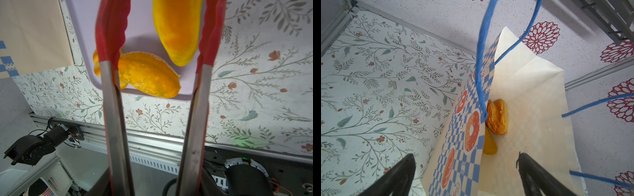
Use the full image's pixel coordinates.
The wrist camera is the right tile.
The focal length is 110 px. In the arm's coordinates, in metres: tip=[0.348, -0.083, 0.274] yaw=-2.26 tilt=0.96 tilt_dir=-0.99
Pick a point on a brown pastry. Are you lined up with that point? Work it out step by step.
Brown pastry: pixel (497, 116)
Going straight down, the gripper lands at: (431, 154)
Offset right in the image ≈ 0.162 m
Offset up in the image ≈ 0.092 m
Image right, in the arm's axes = (cos(yaw), sin(yaw)) = (cos(-2.26), sin(-2.26)) = (-0.636, -0.772)
Image up, in the arm's axes = (-sin(yaw), cos(yaw)) = (0.772, -0.636)
Move = offset right * image right + offset up * image up = 0.162 * (-0.636, -0.772) + 0.092 * (0.772, -0.636) = (-0.032, -0.184) m
Target = tip + move = (0.348, -0.083) + (-0.032, -0.184) = (0.316, -0.267) m
Distance to move = sqrt((-0.032)^2 + (-0.184)^2) = 0.187 m
Lined up (within 0.02 m)? 0.187 >= 0.02, so no
